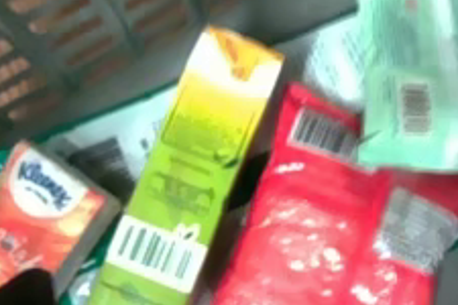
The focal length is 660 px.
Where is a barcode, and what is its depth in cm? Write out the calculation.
Location: (149, 253)
Endpoints: (114, 236), (199, 270)
Size in pixels = √((199 - 114)² + (270 - 236)²) = 92 px
Real size ≈ 3.7 cm
Distance from the camera = focal length · real size / size in pixels = 660 · 3.7 / 92 = 26.5 cm
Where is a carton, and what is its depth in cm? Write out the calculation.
Location: (141, 295)
Endpoints: (145, 170), (224, 201)
Size in pixels = √((224 - 145)² + (201 - 170)²) = 85 px
Real size ≈ 3.6 cm
Distance from the camera = focal length · real size / size in pixels = 660 · 3.6 / 85 = 28.0 cm
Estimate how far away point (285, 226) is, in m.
0.300
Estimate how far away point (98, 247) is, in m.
0.320
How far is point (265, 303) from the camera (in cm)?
29.2
